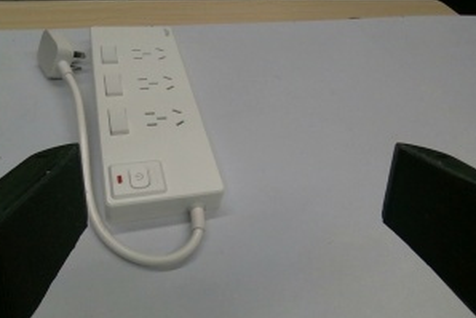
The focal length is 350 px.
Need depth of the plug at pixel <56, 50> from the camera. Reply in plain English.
Looking through the camera, the plug at pixel <56, 50> is about 30.6 cm away.
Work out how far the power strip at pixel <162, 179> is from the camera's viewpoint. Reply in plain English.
The picture puts the power strip at pixel <162, 179> at a depth of 24.8 cm.
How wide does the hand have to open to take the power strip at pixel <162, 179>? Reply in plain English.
Width-wise, the power strip at pixel <162, 179> comes in at 8.1 cm.
